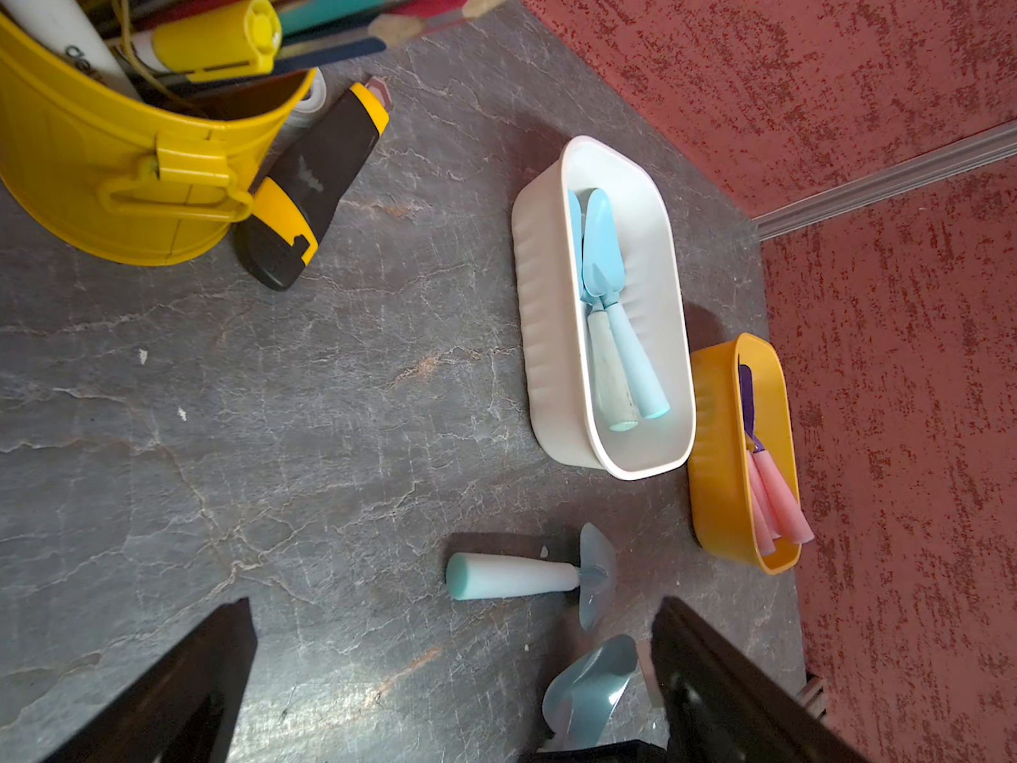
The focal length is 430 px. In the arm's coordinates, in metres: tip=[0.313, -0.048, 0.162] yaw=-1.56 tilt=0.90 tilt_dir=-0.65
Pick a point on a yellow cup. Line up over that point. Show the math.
Yellow cup: pixel (133, 178)
Going straight down, the gripper lands at: (261, 538)
Gap right in the picture ≈ -0.067 m
Gap up in the picture ≈ 0.109 m
Picture right, in the arm's axes = (cos(yaw), sin(yaw)) = (cos(-1.56), sin(-1.56)) = (0.011, -1.000)
Picture up, in the arm's axes = (-sin(yaw), cos(yaw)) = (1.000, 0.011)
Move = gap right × picture right + gap up × picture up = -0.067 × (0.011, -1.000) + 0.109 × (1.000, 0.011) = (0.108, 0.068) m
Target = tip + move = (0.313, -0.048) + (0.108, 0.068) = (0.421, 0.020) m
Distance to move = √(0.108² + 0.068²) = 0.128 m
Lined up before the move (within 0.02 m)? 0.128 ≥ 0.02, so no
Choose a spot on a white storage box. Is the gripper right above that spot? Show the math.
White storage box: pixel (646, 451)
Going straight down, the gripper lands at: (261, 538)
Gap right in the picture ≈ 0.297 m
Gap up in the picture ≈ 0.044 m
Picture right, in the arm's axes = (cos(yaw), sin(yaw)) = (cos(-1.56), sin(-1.56)) = (0.011, -1.000)
Picture up, in the arm's axes = (-sin(yaw), cos(yaw)) = (1.000, 0.011)
Move = gap right × picture right + gap up × picture up = 0.297 × (0.011, -1.000) + 0.044 × (1.000, 0.011) = (0.047, -0.297) m
Target = tip + move = (0.313, -0.048) + (0.047, -0.297) = (0.360, -0.345) m
Distance to move = √(0.047² + (-0.297)²) = 0.301 m
Lined up (within 0.02 m)? 0.301 ≥ 0.02, so no
